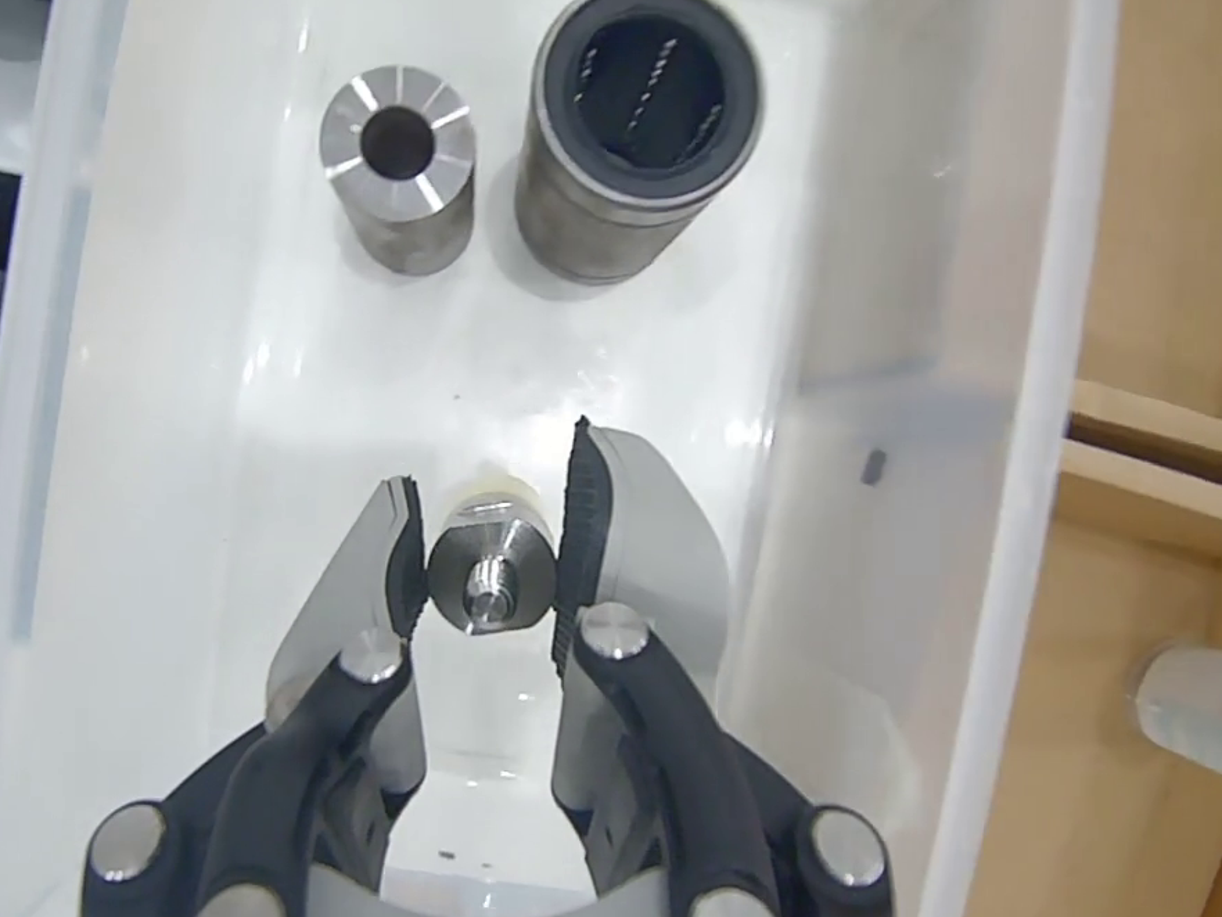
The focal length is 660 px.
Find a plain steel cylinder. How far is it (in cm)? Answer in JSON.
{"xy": [647, 83], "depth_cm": 16.4}
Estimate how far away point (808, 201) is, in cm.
21.1
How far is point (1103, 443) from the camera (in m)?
0.163
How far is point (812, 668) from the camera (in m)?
0.180
